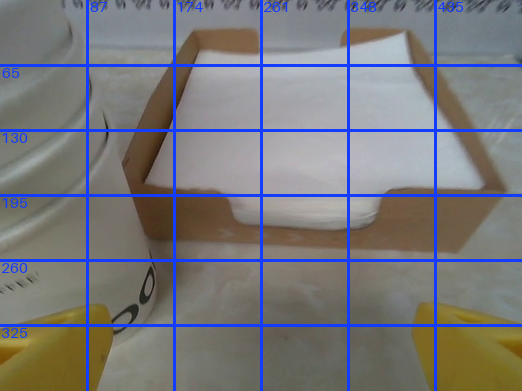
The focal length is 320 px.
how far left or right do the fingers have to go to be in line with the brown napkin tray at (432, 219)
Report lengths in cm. Right 9.6 cm
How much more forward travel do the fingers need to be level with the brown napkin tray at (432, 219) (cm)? 8.7 cm
